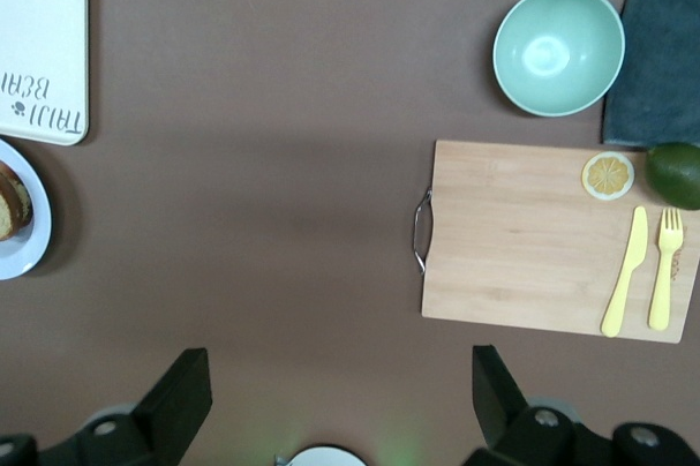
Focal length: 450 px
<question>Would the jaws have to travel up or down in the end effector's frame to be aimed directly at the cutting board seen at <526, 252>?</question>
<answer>down</answer>
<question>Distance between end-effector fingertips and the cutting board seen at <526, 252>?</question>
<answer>approximately 44.8 centimetres</answer>
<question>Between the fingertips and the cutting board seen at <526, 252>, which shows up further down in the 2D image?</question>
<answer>the fingertips</answer>
